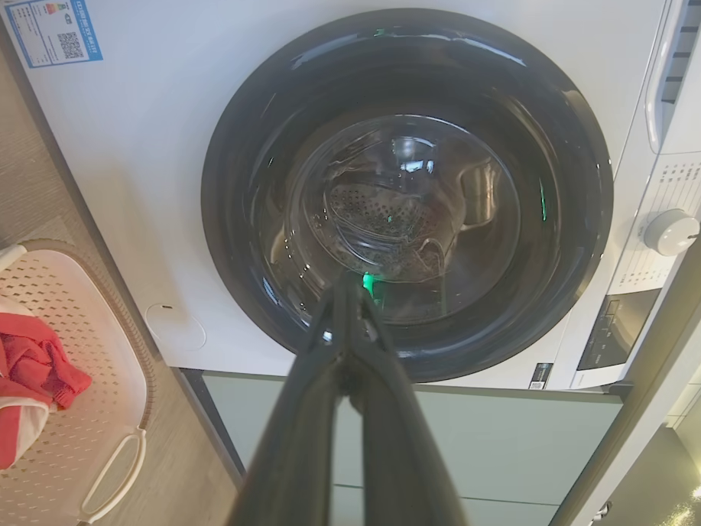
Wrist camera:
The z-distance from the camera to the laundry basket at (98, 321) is 45 centimeters.
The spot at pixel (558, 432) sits 68 centimeters from the camera.
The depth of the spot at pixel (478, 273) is 49 centimeters.
